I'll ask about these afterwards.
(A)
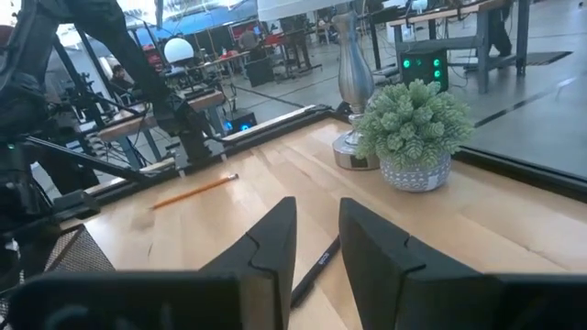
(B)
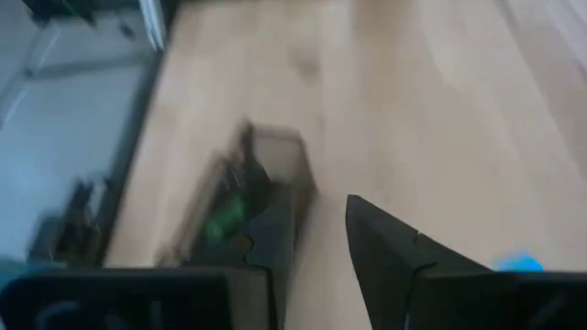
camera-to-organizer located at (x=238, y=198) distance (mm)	302
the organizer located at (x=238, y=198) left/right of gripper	left
